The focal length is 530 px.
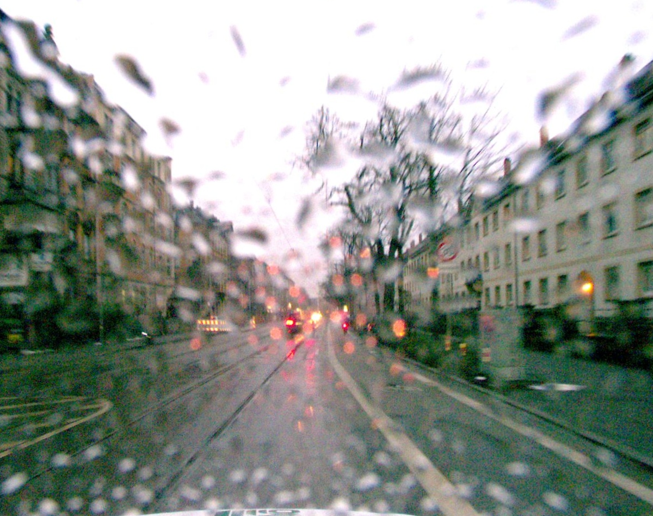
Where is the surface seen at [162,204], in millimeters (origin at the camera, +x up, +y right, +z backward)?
(5928, -18959, -58735)

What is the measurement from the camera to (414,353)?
58.6ft

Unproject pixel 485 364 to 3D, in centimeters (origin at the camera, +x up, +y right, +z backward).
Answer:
(-239, 343, -1232)

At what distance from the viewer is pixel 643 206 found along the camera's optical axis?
25.5 meters

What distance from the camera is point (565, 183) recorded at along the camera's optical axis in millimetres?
33585

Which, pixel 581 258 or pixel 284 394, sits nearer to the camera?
pixel 284 394

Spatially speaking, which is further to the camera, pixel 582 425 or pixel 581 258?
pixel 581 258

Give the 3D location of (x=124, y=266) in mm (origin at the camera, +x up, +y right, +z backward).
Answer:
(-707, -17815, -44147)

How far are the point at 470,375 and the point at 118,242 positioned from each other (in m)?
38.8

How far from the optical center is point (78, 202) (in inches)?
1501

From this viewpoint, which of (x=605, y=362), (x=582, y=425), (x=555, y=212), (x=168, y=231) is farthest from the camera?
(x=168, y=231)

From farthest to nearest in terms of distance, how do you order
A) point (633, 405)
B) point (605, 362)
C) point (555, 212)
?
1. point (555, 212)
2. point (605, 362)
3. point (633, 405)

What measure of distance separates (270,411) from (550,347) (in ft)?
44.7

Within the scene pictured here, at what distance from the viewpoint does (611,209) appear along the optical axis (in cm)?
2823

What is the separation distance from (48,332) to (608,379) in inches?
831

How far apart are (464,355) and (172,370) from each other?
164 ft

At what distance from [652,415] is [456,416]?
8.41ft

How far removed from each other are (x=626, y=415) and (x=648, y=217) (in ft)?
66.6

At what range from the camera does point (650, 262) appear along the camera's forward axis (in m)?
24.9

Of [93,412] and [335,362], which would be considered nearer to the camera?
[93,412]

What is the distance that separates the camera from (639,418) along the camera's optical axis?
7.64 meters

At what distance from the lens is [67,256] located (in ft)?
111

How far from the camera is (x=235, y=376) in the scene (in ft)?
161
